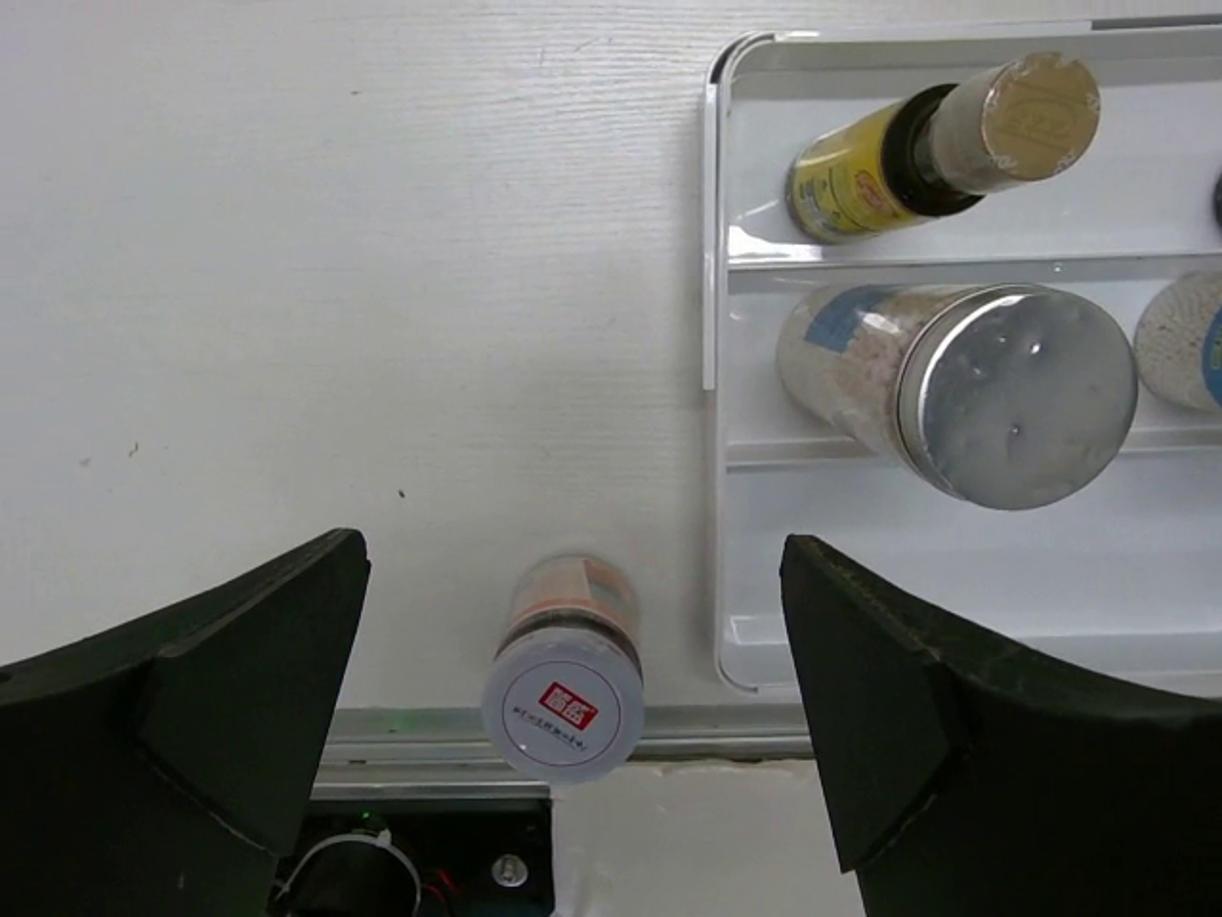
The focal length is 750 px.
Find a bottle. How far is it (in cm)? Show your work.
Location: (913, 163)
Endpoints: (921, 91), (967, 209)
Size in pixels = sqrt((967 - 921)^2 + (209 - 91)^2) = 127 px
Real size: about 3.6 cm
Depth = focal length * real size / size in pixels = 750 * 3.6 / 127 = 21.3 cm
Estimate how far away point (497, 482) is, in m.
0.358
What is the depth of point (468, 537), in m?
0.364
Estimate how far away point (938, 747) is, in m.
0.080
